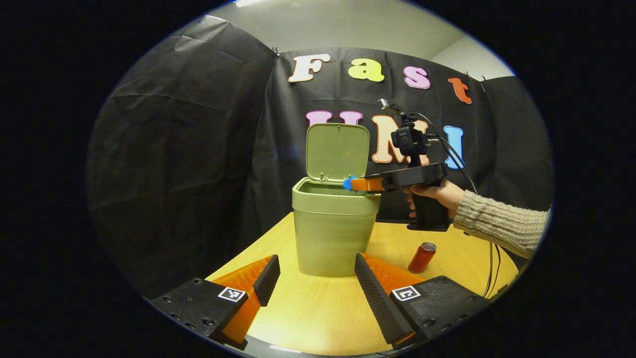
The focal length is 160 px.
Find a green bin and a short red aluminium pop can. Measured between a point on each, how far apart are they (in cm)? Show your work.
Green bin: pixel (334, 210), depth ~ 31.0 cm
Short red aluminium pop can: pixel (427, 249), depth ~ 32.1 cm
Gap in the image plane ~ 31.4 cm
Depth gap = 32.1 - 31.0 = 1.1 cm
Straight-line distance = sqrt(gap in the image plane**2 + depth gap**2) = sqrt(31.4**2 + 1.1**2) = 31.4 cm
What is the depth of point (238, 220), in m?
0.835
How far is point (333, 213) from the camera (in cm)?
31.2
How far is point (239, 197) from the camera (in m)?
0.826
